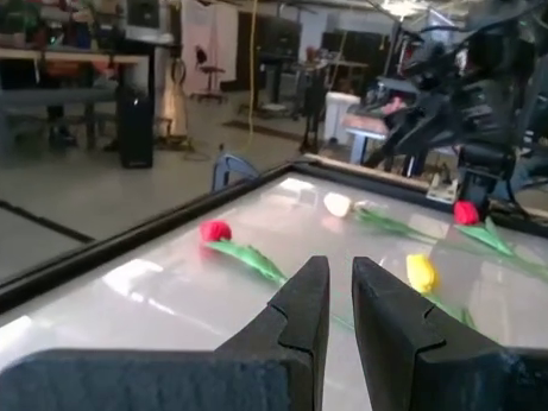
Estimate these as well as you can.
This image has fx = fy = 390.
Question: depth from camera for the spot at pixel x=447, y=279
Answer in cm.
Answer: roughly 45.6 centimeters

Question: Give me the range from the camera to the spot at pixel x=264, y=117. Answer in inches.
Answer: roughly 211.9 inches

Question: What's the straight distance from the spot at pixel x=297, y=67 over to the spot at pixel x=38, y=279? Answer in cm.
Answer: roughly 527.0 centimeters

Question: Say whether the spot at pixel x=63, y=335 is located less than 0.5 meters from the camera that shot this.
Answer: yes

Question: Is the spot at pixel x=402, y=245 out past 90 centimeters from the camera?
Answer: no

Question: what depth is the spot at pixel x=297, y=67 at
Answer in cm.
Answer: roughly 523.4 centimeters

